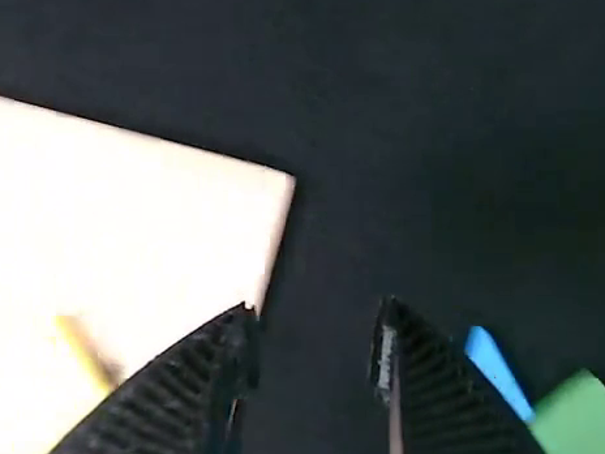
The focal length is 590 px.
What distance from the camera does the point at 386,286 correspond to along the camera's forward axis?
196 millimetres

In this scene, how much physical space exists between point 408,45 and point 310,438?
135 millimetres

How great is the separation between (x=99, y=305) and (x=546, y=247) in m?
0.148

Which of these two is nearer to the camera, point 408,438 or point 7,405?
point 408,438

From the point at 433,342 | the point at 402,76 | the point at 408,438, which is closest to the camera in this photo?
the point at 408,438

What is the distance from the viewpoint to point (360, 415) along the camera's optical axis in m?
0.203

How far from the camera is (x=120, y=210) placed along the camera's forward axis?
191mm

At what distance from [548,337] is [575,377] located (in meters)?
0.017

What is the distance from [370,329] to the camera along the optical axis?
0.198 metres

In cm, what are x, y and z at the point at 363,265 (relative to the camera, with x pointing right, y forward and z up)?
(2.0, 19.5, -1.3)

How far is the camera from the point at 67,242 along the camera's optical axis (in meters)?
0.193

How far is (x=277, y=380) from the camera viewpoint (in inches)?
7.92

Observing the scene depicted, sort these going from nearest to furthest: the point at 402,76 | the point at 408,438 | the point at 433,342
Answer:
the point at 408,438 < the point at 433,342 < the point at 402,76

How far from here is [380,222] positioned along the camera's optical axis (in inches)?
7.60

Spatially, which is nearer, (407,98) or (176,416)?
(176,416)

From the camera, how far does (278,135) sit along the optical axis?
0.189m

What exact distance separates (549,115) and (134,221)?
136mm

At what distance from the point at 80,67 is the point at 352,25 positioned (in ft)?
0.283

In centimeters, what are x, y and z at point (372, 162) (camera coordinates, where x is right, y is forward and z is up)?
(2.2, 19.0, 2.1)

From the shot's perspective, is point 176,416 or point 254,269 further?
point 254,269

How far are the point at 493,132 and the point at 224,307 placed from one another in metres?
0.103

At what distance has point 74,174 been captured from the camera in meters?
0.189

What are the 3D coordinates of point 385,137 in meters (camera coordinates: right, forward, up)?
(0.026, 0.189, 0.028)
